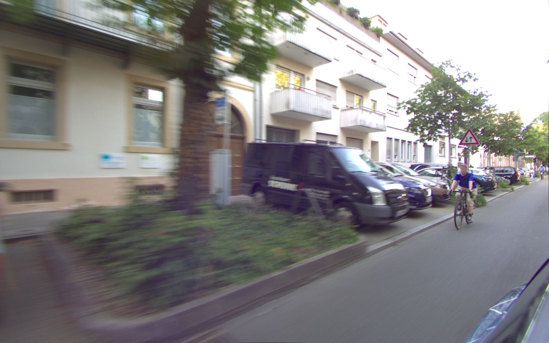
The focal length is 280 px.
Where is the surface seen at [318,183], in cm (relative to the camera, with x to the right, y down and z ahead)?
(117, 37, 696)

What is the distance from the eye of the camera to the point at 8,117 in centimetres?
684

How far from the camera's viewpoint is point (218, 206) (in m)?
7.21

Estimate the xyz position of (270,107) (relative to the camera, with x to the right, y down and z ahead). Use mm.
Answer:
(7, -2562, 12541)

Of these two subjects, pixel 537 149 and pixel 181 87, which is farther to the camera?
pixel 537 149

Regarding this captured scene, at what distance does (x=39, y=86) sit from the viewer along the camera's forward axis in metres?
7.24

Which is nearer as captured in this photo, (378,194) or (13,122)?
(378,194)

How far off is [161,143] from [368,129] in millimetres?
13151

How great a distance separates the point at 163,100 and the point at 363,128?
12394mm

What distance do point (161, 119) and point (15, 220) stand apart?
463 cm

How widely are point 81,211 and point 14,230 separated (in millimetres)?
1553

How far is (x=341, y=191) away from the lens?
6.50m

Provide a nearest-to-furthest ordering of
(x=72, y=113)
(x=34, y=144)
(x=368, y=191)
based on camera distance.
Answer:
1. (x=368, y=191)
2. (x=34, y=144)
3. (x=72, y=113)

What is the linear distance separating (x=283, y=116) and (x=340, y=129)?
4.88m

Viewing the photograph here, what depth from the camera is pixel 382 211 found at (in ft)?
19.7

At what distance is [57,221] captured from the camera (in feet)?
17.1

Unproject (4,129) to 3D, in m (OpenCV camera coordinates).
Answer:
(-6.36, -0.91, 6.79)

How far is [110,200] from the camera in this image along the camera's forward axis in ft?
26.8

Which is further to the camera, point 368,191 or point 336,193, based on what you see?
point 336,193

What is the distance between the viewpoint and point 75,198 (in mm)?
7623

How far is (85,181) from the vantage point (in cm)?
776

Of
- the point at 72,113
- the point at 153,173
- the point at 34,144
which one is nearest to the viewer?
the point at 153,173

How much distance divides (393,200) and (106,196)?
7.64m
